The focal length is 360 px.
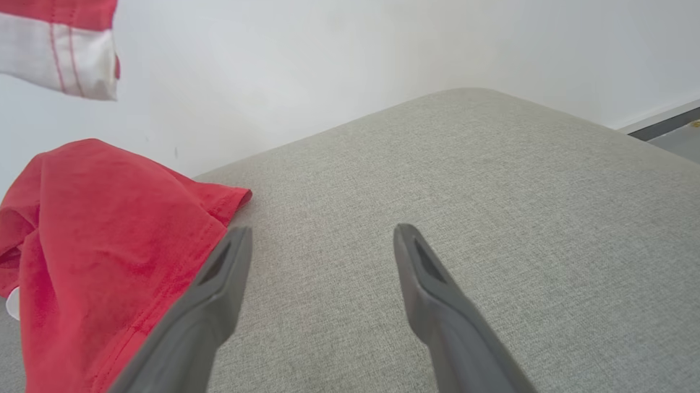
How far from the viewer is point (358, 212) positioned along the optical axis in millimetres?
283

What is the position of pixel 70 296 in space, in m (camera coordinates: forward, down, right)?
(0.190, 0.057, -0.161)

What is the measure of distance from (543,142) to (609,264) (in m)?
0.15

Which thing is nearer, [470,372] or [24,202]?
[470,372]

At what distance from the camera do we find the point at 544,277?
196 mm

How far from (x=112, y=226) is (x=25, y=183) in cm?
9.8

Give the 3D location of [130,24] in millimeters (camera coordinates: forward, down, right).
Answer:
(518, -253, -321)

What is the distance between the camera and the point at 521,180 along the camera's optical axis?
27.2cm

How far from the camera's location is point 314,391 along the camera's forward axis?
172mm

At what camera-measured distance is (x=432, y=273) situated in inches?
3.59

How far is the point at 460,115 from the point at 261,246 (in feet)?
0.89

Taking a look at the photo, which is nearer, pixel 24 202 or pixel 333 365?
pixel 333 365

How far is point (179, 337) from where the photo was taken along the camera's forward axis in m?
0.07

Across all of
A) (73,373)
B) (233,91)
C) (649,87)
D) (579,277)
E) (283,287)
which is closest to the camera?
(73,373)

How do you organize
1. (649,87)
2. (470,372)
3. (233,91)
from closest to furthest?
(470,372), (233,91), (649,87)

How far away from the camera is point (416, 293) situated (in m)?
0.09

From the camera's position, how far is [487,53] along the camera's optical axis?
660 mm

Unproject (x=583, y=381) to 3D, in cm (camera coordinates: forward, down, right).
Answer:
(14.9, 8.1, 10.3)

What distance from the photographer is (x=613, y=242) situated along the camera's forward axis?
0.673 ft

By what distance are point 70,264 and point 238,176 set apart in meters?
0.22

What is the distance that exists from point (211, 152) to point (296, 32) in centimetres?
24.4

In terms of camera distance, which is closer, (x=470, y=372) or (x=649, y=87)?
(x=470, y=372)

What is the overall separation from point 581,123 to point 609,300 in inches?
8.66
